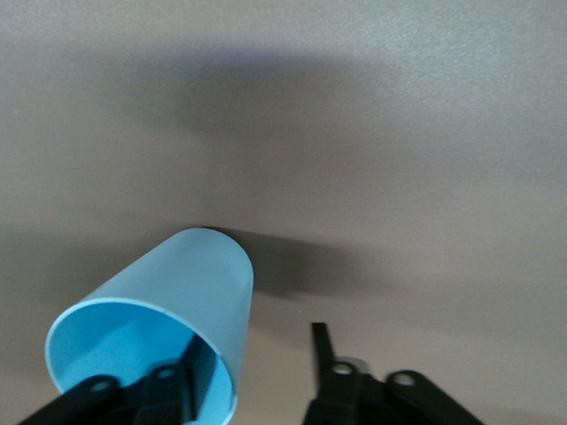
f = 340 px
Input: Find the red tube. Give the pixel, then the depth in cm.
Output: I can't answer that: there isn't a red tube in the photo.
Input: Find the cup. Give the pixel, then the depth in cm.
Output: (186, 275), 15 cm
